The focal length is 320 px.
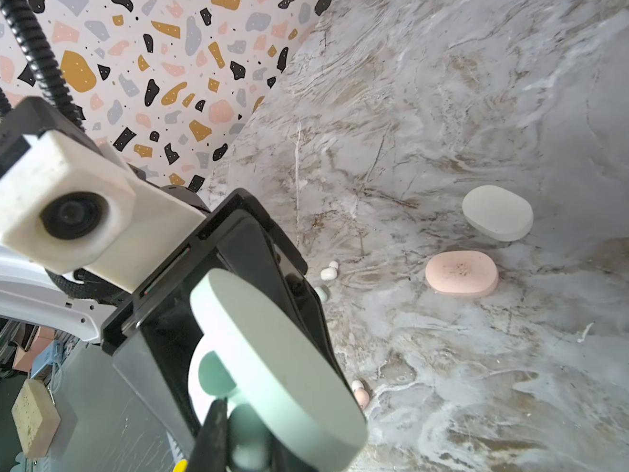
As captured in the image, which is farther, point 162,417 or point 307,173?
point 307,173

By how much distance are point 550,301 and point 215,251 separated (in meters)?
0.31

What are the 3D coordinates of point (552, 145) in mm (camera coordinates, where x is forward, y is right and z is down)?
(379, 234, -87)

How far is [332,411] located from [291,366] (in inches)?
0.52

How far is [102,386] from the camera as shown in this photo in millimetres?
594

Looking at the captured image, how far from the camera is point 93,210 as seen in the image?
9.2cm

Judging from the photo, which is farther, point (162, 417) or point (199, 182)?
point (199, 182)

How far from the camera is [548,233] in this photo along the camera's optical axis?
1.147ft

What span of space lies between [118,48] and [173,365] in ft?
2.13

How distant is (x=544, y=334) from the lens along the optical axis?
32.1 cm

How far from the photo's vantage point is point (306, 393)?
7.5cm

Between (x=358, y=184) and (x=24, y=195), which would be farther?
(x=358, y=184)

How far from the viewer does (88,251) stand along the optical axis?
9.6 cm

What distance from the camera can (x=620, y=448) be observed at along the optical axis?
0.28 m

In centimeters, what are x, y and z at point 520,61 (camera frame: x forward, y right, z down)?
(43.2, 23.5, -19.3)

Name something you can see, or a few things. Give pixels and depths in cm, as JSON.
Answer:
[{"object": "pink case", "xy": [461, 274], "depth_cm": 34.3}, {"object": "lid", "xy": [275, 369], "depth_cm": 7.3}, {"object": "mint green earbud", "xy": [248, 443], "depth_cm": 8.2}, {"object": "white case", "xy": [497, 213], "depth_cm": 35.2}]

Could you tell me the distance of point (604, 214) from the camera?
336 mm

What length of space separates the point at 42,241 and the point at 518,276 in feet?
1.24
